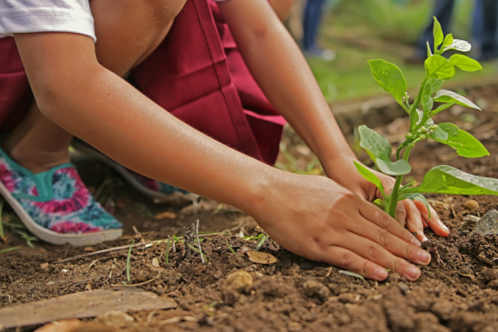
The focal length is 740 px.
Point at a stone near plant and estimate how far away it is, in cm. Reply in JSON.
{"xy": [491, 225], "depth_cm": 79.7}
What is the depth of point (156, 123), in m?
0.727
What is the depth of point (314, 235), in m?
0.726
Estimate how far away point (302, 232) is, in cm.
72.6
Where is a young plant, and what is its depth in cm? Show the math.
Location: (428, 129)
Edges: (429, 216), (434, 18)
Span in the image = √((434 - 429)² + (216 - 18)²) = 198 px
Physical span ≈ 19.4 cm
Depth = focal length · physical span / span in the image = 740 · 19.4 / 198 = 72.5 cm
